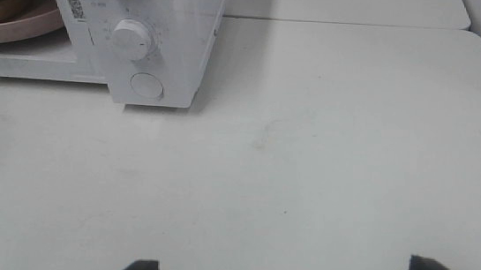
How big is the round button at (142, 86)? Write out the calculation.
Physical span ~ 3.5 cm
Edge pixels: (131, 86), (161, 86)
Apparent span = 161 - 131 = 30 px
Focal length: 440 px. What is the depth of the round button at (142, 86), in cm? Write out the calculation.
Depth = focal length * physical span / apparent span = 440 * 3.5 / 30 = 51.3 cm
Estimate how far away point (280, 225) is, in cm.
43.7
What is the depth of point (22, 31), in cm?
51.4
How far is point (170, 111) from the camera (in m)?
0.54
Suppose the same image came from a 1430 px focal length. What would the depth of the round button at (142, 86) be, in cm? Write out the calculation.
Depth = focal length * physical span / apparent span = 1430 * 3.5 / 30 = 166.8 cm
